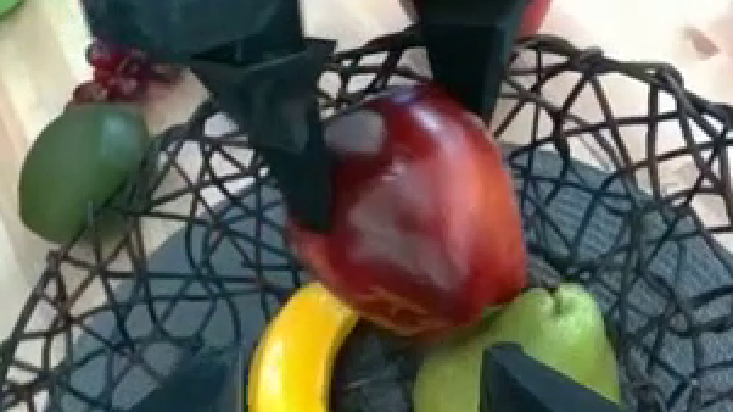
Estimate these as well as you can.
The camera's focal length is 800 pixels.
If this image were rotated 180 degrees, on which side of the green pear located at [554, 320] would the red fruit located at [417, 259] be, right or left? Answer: right
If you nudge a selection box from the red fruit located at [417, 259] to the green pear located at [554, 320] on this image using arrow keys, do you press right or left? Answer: right
